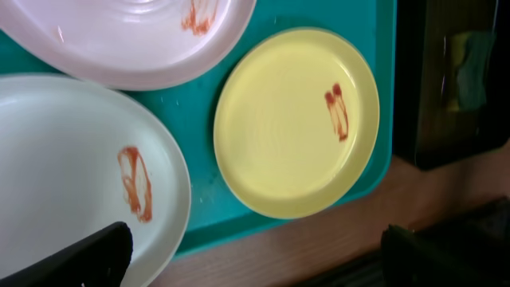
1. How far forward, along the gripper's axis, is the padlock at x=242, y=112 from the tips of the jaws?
I don't see a padlock.
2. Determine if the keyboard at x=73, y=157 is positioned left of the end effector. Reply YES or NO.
I'd need a view that shows the keyboard, and this one doesn't.
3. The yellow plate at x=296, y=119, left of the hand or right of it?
Right
